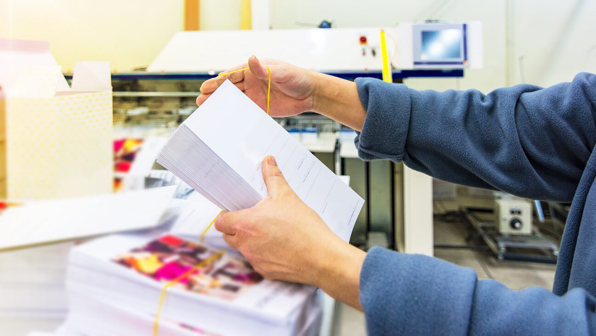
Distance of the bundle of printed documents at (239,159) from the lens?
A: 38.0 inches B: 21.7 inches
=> B
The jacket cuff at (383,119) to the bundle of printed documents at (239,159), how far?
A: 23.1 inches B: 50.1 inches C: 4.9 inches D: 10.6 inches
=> D
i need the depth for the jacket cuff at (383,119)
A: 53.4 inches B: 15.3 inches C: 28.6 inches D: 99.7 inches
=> C
